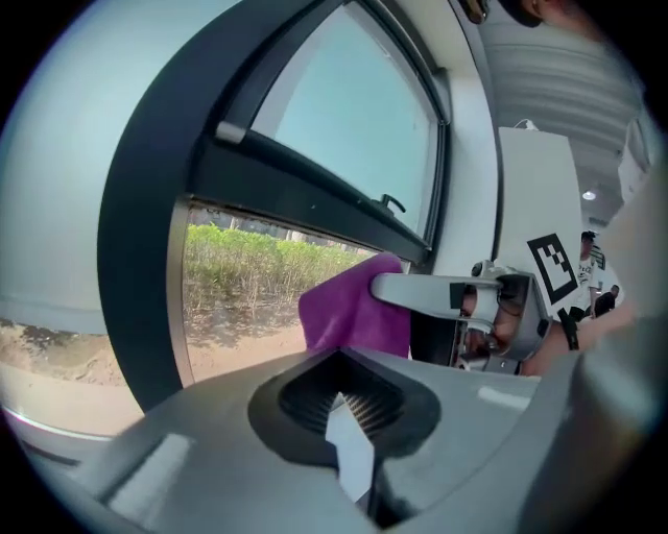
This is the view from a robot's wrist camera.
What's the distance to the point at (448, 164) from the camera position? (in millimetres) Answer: 631
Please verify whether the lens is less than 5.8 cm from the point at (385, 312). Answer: No.
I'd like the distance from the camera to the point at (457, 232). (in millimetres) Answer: 636
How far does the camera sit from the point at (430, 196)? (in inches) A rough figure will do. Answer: 26
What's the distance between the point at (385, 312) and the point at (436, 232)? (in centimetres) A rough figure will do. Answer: 78
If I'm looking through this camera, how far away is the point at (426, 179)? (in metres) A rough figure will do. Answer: 0.66
